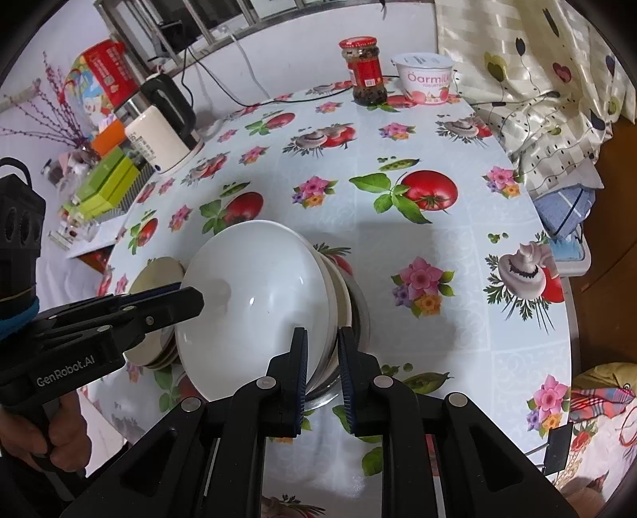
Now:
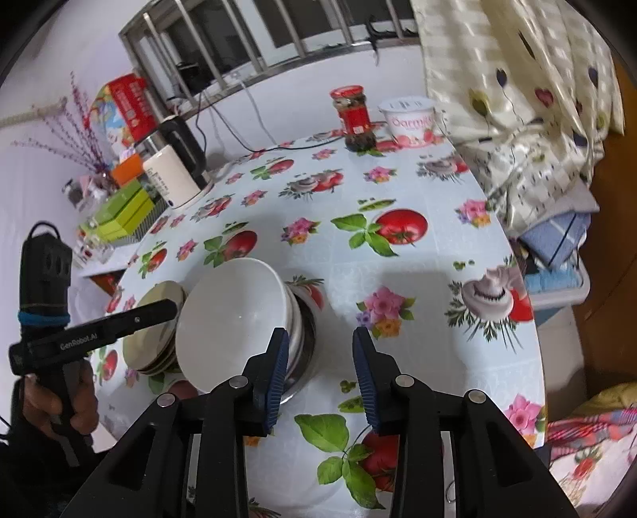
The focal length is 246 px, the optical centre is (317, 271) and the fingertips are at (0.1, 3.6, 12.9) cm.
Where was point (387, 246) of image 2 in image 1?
[418, 212]
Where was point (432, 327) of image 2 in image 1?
[472, 304]
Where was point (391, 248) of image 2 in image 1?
[422, 214]
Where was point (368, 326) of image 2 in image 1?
[407, 303]
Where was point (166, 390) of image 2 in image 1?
[176, 385]
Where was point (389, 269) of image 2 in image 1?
[423, 237]
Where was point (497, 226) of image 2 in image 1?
[527, 198]
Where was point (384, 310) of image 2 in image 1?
[422, 285]
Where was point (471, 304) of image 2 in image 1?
[508, 280]
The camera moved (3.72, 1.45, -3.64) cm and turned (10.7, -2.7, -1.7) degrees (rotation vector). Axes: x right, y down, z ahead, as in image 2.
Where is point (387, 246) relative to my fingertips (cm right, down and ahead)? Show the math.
Same point in image 1: (418, 212)
Lens distortion: too large to triangulate
Estimated depth ≈ 27.8 cm
Right of the camera ≈ 8.2 cm
Down from the camera ≈ -2.8 cm
From the fingertips = (right, down, depth) - fingertips = (8.2, -2.8, 27.8) - (0.1, 3.6, 12.9) = (8.1, -6.4, 14.9) cm
If I closed now, would that point be between the fingertips? no
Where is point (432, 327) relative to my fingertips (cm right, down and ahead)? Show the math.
Same point in image 1: (472, 304)
Lens distortion: too large to triangulate
Estimated depth ≈ 20.4 cm
Right of the camera ≈ 10.5 cm
Down from the camera ≈ 5.2 cm
From the fingertips = (right, down, depth) - fingertips = (10.5, 5.2, 20.4) - (0.1, 3.6, 12.9) = (10.4, 1.6, 7.5) cm
If I closed now, would that point be between the fingertips? no
